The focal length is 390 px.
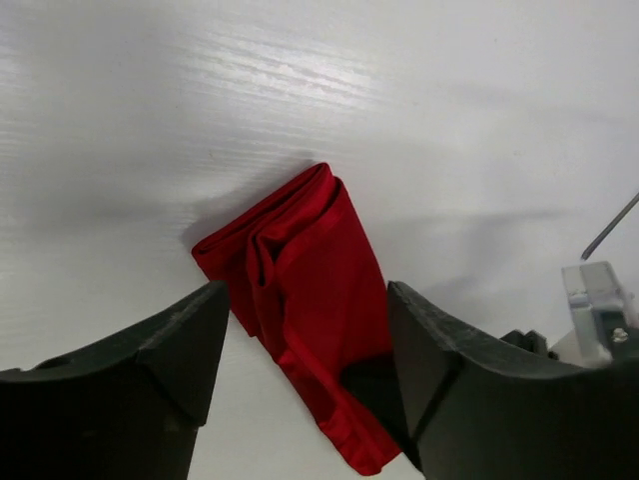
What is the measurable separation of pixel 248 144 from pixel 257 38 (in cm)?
4.5

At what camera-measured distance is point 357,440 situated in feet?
1.013

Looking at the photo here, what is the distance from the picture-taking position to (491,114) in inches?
10.17

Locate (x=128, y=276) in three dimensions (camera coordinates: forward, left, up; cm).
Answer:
(18.0, 9.0, -1.4)

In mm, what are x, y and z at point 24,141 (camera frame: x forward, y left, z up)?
(141, 109, 38)

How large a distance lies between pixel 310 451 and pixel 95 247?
0.744 ft

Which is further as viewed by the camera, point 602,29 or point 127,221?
point 602,29

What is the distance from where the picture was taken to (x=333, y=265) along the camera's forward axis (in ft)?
0.743

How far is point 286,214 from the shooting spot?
0.198m

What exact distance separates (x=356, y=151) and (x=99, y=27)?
128 mm

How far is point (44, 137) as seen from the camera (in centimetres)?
14.4

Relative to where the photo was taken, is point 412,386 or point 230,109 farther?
point 230,109

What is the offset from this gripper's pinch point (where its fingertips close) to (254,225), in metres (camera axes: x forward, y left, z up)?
(0.045, 0.028, 0.026)

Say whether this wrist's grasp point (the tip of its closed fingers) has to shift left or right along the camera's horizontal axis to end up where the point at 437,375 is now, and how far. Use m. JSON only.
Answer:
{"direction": "right", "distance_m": 0.041}

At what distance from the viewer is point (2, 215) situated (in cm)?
14.6

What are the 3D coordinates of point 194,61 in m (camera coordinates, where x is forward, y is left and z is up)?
(0.158, 0.052, 0.075)

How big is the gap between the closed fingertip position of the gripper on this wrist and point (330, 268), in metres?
0.078

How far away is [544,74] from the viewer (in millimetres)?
269

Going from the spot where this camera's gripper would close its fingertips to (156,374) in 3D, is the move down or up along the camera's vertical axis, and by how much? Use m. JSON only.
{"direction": "down", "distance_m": 0.019}

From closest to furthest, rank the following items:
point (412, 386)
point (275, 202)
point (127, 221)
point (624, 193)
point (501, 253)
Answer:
point (412, 386) → point (127, 221) → point (275, 202) → point (501, 253) → point (624, 193)

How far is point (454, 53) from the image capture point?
22.3 centimetres

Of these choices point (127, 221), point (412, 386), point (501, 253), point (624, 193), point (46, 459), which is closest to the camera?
point (46, 459)

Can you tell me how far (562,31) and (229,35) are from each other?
0.763ft

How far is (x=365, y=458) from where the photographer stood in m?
0.324

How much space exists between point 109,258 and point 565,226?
0.382 meters

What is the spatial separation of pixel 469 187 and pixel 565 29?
122 mm

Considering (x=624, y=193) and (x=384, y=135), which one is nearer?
(x=384, y=135)
